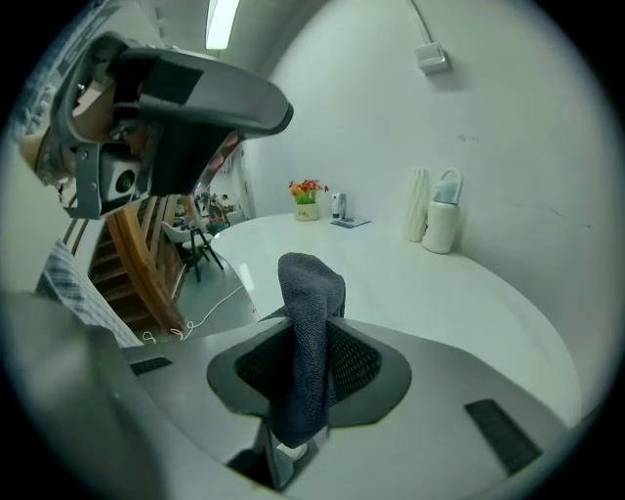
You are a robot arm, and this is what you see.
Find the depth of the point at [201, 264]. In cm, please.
roughly 192.6 cm
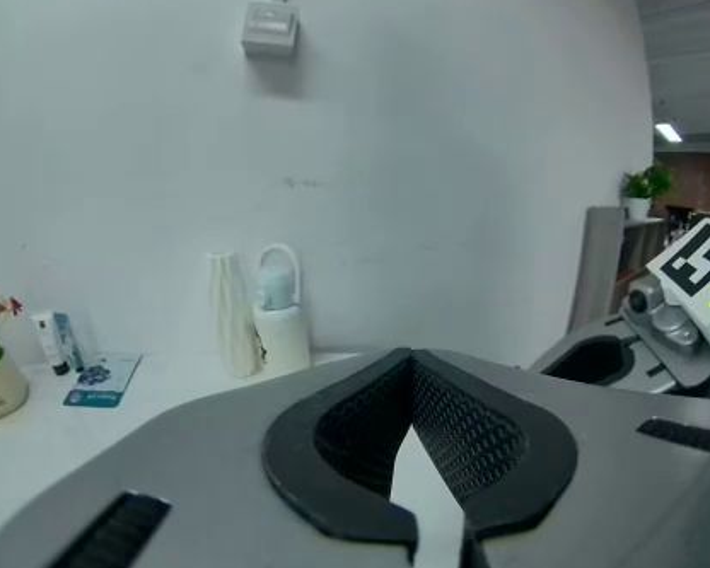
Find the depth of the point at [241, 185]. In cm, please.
roughly 41.6 cm
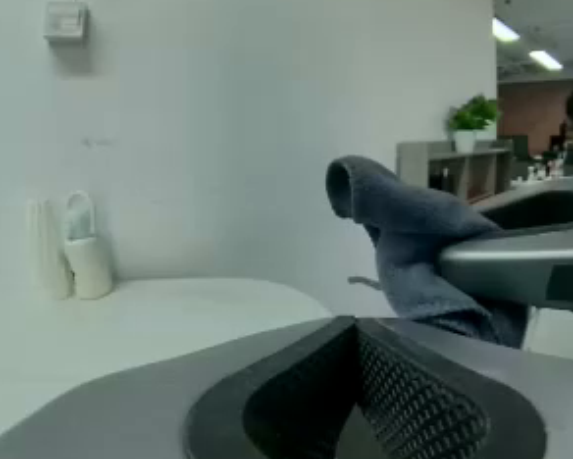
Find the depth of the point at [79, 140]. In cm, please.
roughly 61.5 cm
